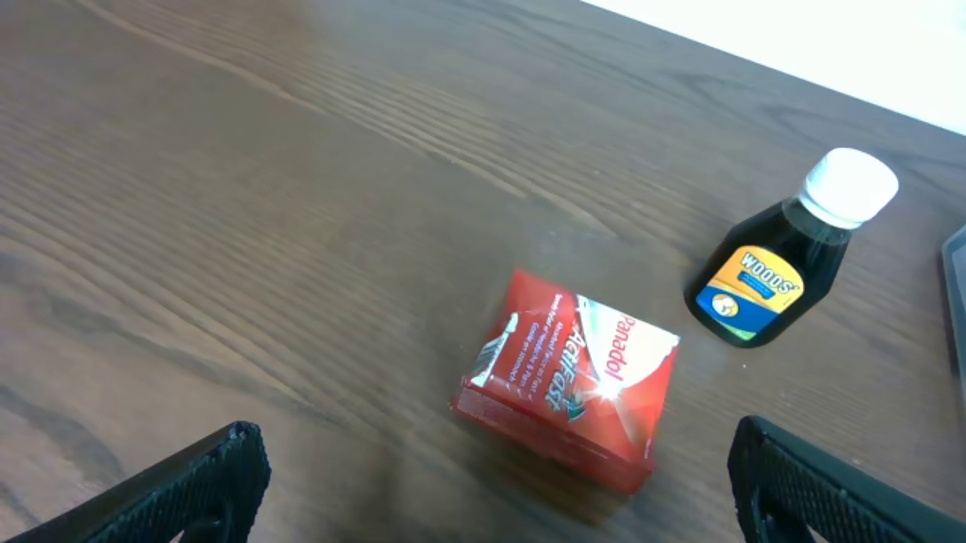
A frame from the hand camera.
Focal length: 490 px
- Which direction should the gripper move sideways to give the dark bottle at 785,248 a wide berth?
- left
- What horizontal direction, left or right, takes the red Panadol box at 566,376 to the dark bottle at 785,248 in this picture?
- right
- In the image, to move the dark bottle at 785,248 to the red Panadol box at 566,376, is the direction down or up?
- down
